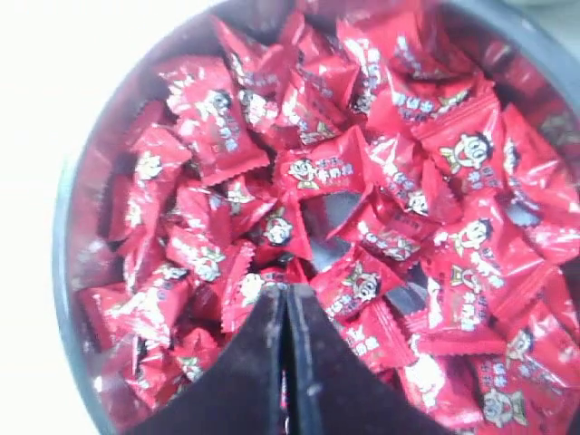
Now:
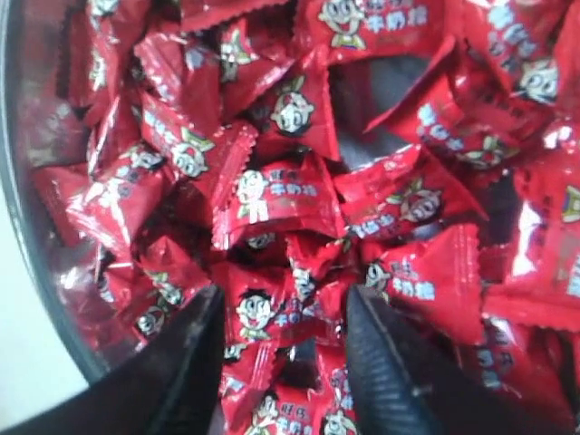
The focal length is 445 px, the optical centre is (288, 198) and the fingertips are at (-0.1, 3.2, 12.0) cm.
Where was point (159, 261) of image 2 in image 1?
[192, 348]
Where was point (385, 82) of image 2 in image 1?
[334, 209]
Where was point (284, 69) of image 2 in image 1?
[270, 204]
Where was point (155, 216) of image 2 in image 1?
[181, 315]
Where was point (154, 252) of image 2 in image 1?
[188, 341]
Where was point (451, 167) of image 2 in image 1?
[381, 259]
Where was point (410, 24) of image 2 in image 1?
[344, 174]
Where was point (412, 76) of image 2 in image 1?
[350, 204]
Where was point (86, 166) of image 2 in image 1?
[123, 284]
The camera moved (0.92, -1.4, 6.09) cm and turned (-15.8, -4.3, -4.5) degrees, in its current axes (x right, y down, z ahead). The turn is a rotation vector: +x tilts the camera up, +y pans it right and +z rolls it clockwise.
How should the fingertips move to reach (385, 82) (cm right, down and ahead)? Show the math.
Same point in image 1: (334, 209)
Lens distortion: small, but the point shifts too little to triangulate reliably
Estimated depth ≈ 12.0 cm
Right of the camera = (x - centre x) × depth / focal length = (385 - 288) × 12.0 / 445 = 2.6 cm
Down from the camera = (y - centre y) × depth / focal length = (82 - 198) × 12.0 / 445 = -3.1 cm
From the fingertips = (right, down, depth) - fingertips = (2.6, -3.1, 12.0) - (-0.1, 3.2, 12.0) = (2.7, -6.3, 0.0) cm
Would closing now pinch that exact spot? no
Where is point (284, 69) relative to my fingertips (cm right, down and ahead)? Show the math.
Same point in image 1: (270, 204)
Lens distortion: small
Corrected for the turn = (270, 204) rotated by (15.8, 4.3, 4.5) degrees = (308, 78)
Parallax in x = 308 - 284 = 24 px
Pixels from centre = 308 - 288 = 20 px
Depth = (focal length × move right - pixels from centre × move ahead) / parallax = (445 × 0.92 - 20 × 6.09) / 24 = (409.4 - 121.8) / 24 = 287.6 / 24 = 12.0 cm
Right of the camera = (x - centre x) × depth / focal length = (284 - 288) × 12.0 / 445 = -0.1 cm
Down from the camera = (y - centre y) × depth / focal length = (69 - 198) × 12.0 / 445 = -3.5 cm
From the fingertips = (right, down, depth) - fingertips = (-0.1, -3.5, 12.0) - (-0.1, 3.2, 12.0) = (0.0, -6.7, 0.0) cm
Would closing now pinch that exact spot? no
